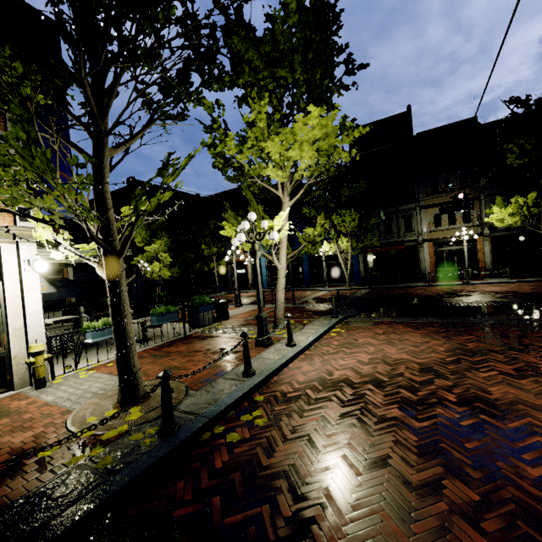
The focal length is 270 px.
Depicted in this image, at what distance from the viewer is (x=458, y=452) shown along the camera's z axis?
3027 millimetres

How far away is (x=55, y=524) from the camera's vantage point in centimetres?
240

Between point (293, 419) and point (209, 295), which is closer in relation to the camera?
point (293, 419)

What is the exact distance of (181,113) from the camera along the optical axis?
556cm

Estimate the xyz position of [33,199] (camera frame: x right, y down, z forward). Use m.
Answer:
(-3.01, -0.91, 3.44)

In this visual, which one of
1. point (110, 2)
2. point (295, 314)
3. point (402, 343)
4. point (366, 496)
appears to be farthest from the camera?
point (295, 314)

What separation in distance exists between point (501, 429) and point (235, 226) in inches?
300

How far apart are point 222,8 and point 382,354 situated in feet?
31.0

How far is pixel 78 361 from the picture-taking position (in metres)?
7.07

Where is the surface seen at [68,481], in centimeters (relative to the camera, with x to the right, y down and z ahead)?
(-220, 228, 294)

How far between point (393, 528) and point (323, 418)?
5.61ft

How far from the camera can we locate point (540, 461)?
2.80m

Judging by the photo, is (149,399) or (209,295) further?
(209,295)

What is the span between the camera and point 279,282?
9195 mm

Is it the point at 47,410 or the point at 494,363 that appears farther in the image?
the point at 494,363

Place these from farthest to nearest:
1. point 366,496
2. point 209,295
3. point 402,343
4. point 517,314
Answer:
point 209,295 > point 517,314 > point 402,343 > point 366,496

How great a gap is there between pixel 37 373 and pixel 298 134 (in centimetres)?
825

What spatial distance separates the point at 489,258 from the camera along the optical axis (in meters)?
20.7

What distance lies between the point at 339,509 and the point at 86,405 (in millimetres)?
4485

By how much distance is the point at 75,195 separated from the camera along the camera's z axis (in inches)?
139

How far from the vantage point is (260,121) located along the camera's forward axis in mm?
6660

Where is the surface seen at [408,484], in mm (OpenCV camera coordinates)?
(1352, 2101, 2662)

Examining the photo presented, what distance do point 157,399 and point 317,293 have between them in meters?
17.4
